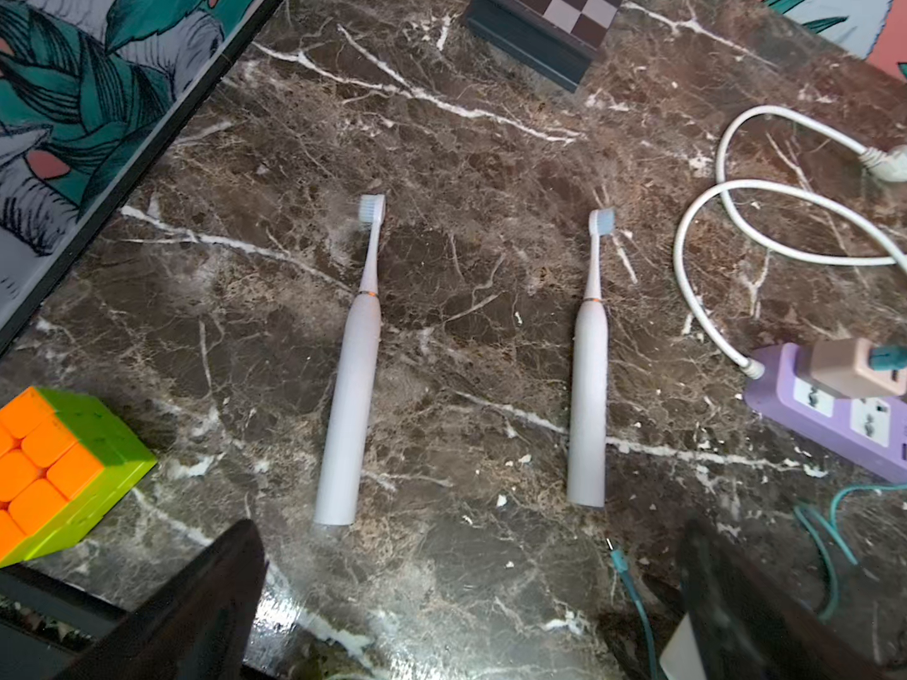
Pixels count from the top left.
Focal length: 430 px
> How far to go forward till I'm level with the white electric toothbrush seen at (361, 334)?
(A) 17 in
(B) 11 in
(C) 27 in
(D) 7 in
D
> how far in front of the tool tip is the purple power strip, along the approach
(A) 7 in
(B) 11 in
A
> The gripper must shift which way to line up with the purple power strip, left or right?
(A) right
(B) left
A
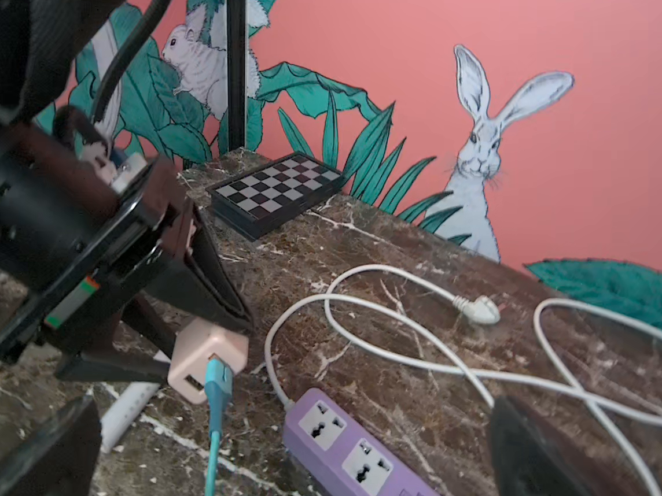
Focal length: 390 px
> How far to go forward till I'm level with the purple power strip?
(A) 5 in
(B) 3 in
A
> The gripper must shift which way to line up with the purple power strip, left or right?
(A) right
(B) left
A
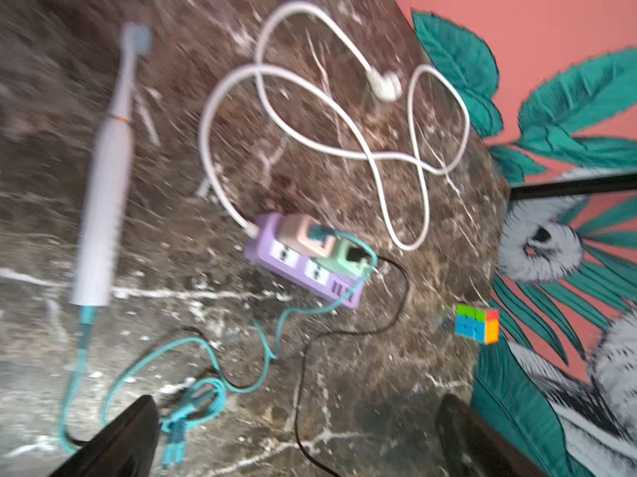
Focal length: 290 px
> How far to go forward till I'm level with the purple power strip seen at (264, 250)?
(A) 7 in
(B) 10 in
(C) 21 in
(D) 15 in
A
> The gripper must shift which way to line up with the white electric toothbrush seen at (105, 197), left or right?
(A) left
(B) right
A
